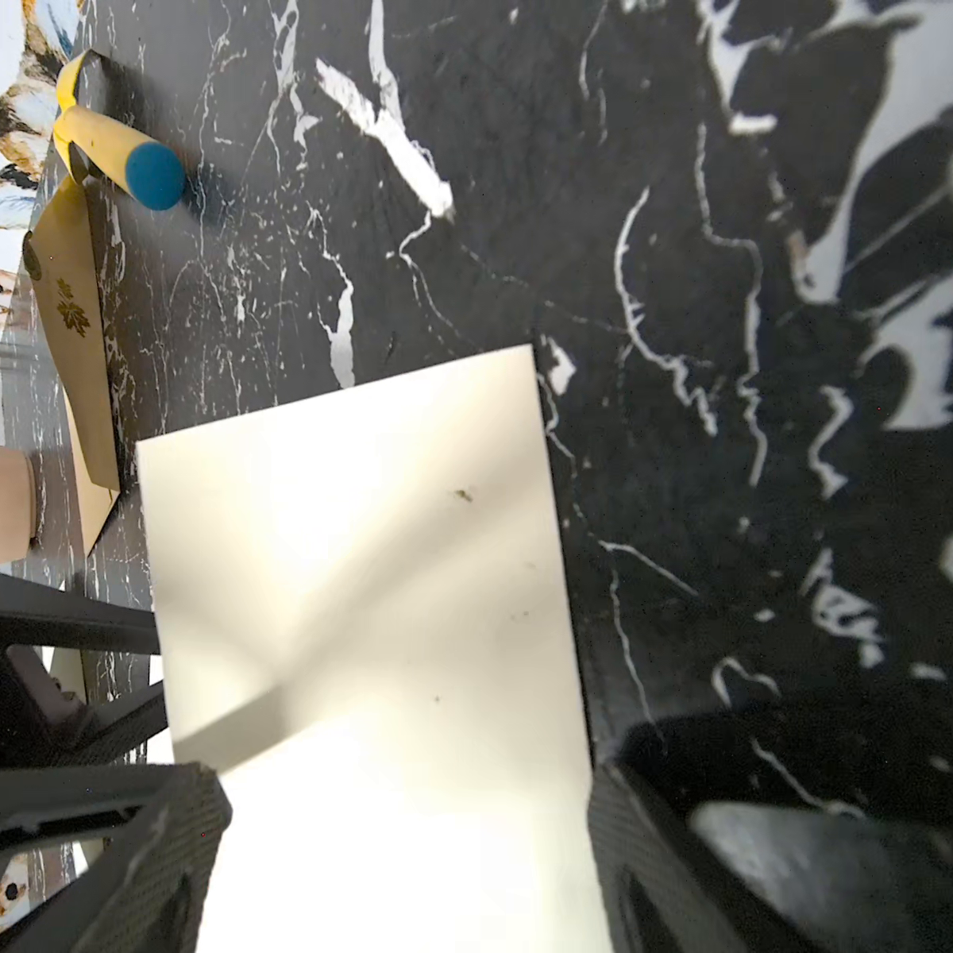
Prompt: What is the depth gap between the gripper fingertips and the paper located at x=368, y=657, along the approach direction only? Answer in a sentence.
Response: The along-axis distance from the fingertips to the paper located at x=368, y=657 works out to 3.0 centimetres.

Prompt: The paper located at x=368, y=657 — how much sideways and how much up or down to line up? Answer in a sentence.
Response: Getting the TCP in line with the paper located at x=368, y=657 takes 1.0 centimetres left and 0.0 centimetres up.

